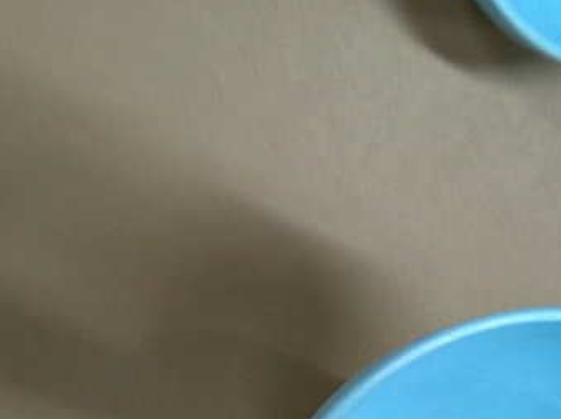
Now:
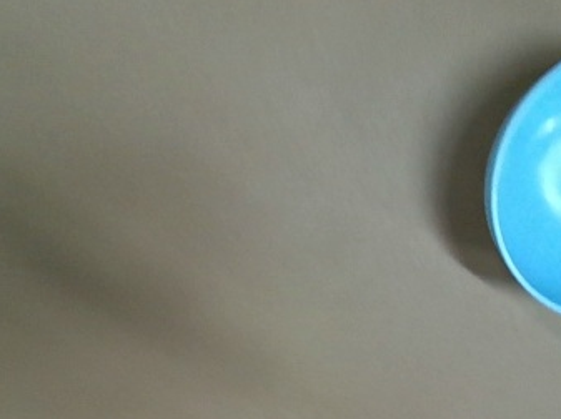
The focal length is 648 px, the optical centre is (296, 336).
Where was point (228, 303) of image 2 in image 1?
[116, 149]
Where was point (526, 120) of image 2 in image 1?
out of view
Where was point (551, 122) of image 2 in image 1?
out of view
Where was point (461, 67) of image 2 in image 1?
out of view
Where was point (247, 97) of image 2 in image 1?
out of view
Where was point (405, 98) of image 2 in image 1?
out of view
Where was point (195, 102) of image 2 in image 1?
out of view
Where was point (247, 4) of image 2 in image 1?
out of view
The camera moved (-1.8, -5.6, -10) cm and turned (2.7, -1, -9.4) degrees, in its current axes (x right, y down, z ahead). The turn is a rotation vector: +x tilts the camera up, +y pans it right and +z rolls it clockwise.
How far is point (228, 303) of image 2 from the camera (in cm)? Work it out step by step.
Same point in image 1: (116, 149)
Lens distortion: small
Without the rotation = (116, 149) rotated by (-2.7, 1, 9.4) degrees = (160, 157)
Parallax in y = 157 − 303 = -146 px
Pixels from centre = 157 − 336 = -179 px
Depth = (focal length × move down − pixels from centre × move ahead) ÷ parallax = (648 × (-5.6) − (-179) × (-10)) ÷ (-146) = (-3628.8 − 1790) ÷ (-146) = -5418.8 ÷ (-146) = 37.1 cm
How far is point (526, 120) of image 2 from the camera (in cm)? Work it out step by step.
Same point in image 1: out of view, so can't triangulate
Depth by eye ≈ 32.7 cm
